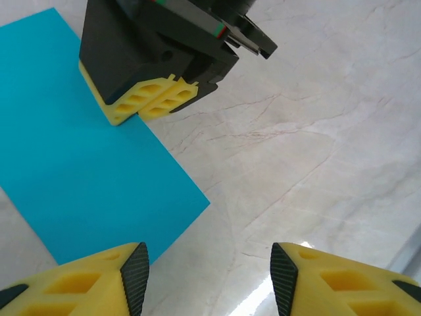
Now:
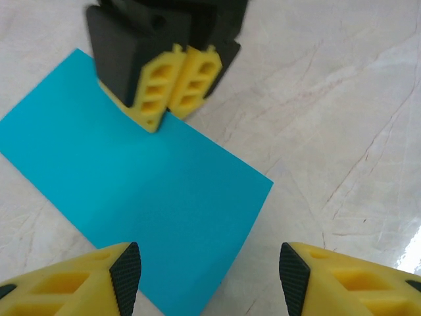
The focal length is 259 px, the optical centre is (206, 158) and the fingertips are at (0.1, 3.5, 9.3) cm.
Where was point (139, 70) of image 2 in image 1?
[133, 84]
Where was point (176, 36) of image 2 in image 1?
[175, 68]
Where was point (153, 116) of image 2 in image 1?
[123, 114]
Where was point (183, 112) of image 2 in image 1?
[147, 117]
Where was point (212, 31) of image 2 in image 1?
[202, 73]
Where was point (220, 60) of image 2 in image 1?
[197, 91]
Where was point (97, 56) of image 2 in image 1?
[87, 42]
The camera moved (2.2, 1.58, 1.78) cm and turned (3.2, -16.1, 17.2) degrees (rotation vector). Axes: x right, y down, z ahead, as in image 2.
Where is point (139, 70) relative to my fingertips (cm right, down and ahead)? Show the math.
Same point in image 1: (133, 84)
Lens distortion: small
Corrected for the turn = (133, 84) rotated by (-3.2, 16.1, -17.2) degrees = (192, 115)
Parallax in x = 192 - 139 = 53 px
Pixels from centre = 192 - 206 = -14 px
Depth = (focal length * move right - pixels from centre * move ahead) / parallax = (259 * 2.2 - (-14) * 1.78) / 53 = (569.8 - (-24.92)) / 53 = 594.72 / 53 = 11.2 cm
Right of the camera = (x - centre x) * depth / focal length = (139 - 206) * 11.2 / 259 = -2.9 cm
Down from the camera = (y - centre y) * depth / focal length = (70 - 158) * 11.2 / 259 = -3.8 cm
From the fingertips = (right, down, depth) - fingertips = (-2.9, -3.8, 11.2) - (0.1, 3.5, 9.3) = (-3.0, -7.3, 1.9) cm
Would the fingertips close on that exact spot? no
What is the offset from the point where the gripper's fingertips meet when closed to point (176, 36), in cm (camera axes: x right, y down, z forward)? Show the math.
Same point in image 1: (175, 68)
Lens distortion: small
Corrected for the turn = (175, 68) rotated by (-3.2, 16.1, -17.2) degrees = (224, 86)
Parallax in y = 86 - 36 = 50 px
Pixels from centre = 86 - 158 = -72 px
Depth = (focal length * move down - pixels from centre * move ahead) / parallax = (259 * 1.58 - (-72) * 1.78) / 50 = (409.22 - (-128.16)) / 50 = 537.38 / 50 = 10.7 cm
Right of the camera = (x - centre x) * depth / focal length = (176 - 206) * 10.7 / 259 = -1.2 cm
Down from the camera = (y - centre y) * depth / focal length = (36 - 158) * 10.7 / 259 = -5.0 cm
From the fingertips = (right, down, depth) - fingertips = (-1.2, -5.0, 10.7) - (0.1, 3.5, 9.3) = (-1.3, -8.5, 1.4) cm
Would the fingertips close on that exact spot? no
